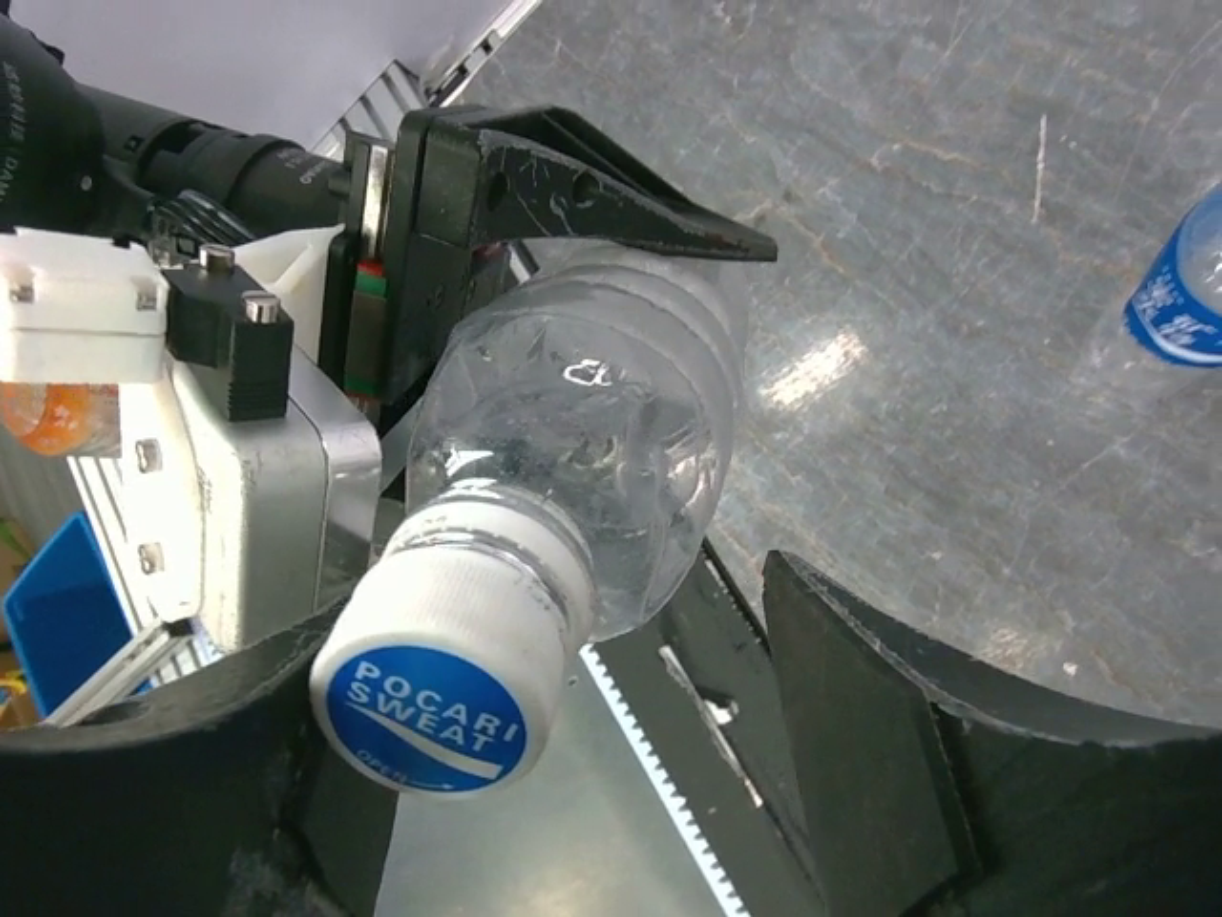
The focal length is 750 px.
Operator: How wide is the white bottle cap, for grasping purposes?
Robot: 1.1 inches.
